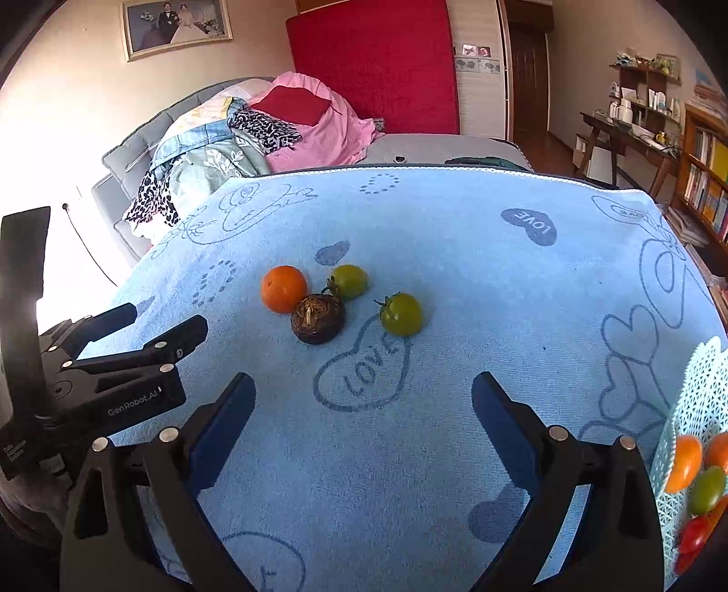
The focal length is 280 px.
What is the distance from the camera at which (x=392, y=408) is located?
0.162 meters

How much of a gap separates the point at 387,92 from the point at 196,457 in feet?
10.414

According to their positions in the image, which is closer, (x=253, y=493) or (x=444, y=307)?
(x=253, y=493)

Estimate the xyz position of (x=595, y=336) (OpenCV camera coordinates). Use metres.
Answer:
(0.182, 0.029, 0.158)

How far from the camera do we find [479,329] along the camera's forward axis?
0.618 ft

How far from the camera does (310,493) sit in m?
0.131

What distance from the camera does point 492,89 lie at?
2194mm

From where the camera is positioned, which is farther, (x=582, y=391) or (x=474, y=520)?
(x=582, y=391)

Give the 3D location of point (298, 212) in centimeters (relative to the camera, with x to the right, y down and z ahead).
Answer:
(-7.9, -10.8, 33.6)

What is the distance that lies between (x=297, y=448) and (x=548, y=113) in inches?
227.66

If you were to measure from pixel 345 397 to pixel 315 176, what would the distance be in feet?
1.228

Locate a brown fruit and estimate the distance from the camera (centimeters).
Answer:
(317, 318), 19.3 centimeters

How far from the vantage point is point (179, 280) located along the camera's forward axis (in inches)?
11.07

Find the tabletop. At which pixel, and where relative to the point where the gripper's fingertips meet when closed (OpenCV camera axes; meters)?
[455,283], offset (0.077, -0.050, 0.092)

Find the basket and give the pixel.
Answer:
(696, 392)

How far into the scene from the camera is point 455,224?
278 mm

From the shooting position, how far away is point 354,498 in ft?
0.415

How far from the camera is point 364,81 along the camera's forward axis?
91.22 inches

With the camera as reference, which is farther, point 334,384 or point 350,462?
point 334,384

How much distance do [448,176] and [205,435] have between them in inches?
16.43
